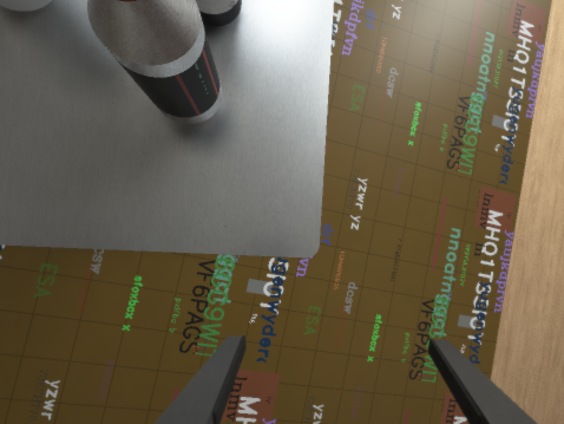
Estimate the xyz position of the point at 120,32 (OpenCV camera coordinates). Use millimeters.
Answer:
(-86, -98, 168)

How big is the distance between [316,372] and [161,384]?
0.144m

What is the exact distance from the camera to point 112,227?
0.260 meters

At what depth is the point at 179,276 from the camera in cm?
25.9

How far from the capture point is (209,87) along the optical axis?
0.234 meters

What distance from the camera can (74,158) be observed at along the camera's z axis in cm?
26.3

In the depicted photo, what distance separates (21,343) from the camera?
9.80 inches

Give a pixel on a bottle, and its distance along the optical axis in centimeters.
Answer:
(151,28), 16.7 centimeters

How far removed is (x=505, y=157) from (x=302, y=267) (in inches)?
10.68

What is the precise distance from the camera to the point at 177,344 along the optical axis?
0.254m

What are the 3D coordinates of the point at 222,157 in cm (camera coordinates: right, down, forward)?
(-5.3, -4.9, 27.0)

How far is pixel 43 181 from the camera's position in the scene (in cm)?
26.0

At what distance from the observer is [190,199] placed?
10.44 inches
